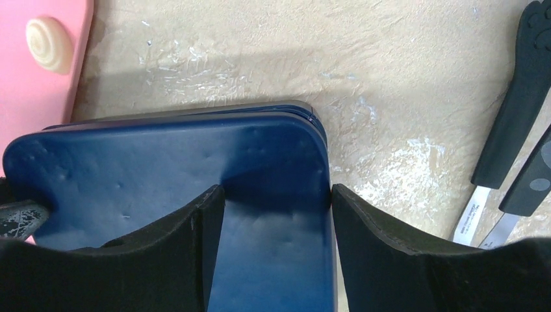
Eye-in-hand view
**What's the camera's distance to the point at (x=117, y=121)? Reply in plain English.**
About 16.8cm.

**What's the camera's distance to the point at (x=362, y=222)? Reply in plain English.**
About 9.3cm.

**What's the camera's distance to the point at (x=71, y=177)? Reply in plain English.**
About 15.9cm.

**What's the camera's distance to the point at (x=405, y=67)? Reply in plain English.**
About 18.9cm.

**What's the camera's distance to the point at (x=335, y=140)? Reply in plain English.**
About 20.7cm.

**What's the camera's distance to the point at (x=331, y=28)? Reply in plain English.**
About 18.8cm.

